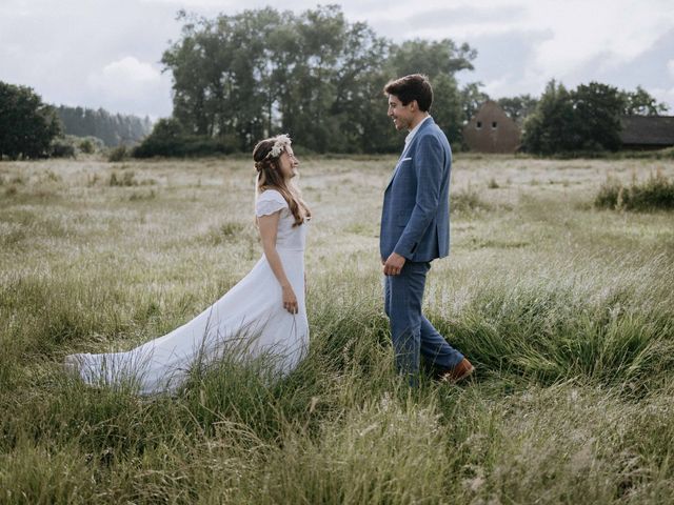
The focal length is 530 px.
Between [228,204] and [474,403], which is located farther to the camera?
[228,204]

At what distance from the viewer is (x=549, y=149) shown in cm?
5453

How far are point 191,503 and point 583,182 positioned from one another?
897 inches

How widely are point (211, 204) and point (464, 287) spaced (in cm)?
1260

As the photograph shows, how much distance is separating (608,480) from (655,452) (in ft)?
2.19

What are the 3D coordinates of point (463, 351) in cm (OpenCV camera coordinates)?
(110, 86, 461)

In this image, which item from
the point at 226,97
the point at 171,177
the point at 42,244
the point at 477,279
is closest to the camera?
the point at 477,279

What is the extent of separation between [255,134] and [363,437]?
209 ft

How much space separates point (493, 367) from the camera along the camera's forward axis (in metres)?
4.38

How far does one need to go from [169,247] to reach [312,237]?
297 centimetres

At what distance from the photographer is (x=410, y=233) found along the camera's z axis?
142 inches

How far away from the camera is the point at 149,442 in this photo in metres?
3.13

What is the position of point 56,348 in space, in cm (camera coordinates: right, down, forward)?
(-250, 86, 475)

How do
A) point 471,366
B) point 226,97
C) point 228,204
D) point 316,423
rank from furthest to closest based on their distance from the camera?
1. point 226,97
2. point 228,204
3. point 471,366
4. point 316,423

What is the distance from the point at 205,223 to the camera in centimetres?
1199

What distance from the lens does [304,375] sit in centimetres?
378

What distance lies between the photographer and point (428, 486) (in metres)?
2.35

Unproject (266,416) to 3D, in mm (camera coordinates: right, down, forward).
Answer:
(-435, 1018, 3312)

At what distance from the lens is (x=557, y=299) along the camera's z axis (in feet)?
15.4

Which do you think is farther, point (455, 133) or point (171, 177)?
point (455, 133)

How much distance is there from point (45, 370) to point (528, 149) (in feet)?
193

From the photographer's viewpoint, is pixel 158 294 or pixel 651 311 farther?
pixel 158 294

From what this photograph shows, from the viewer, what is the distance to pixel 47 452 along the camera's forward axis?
269 centimetres
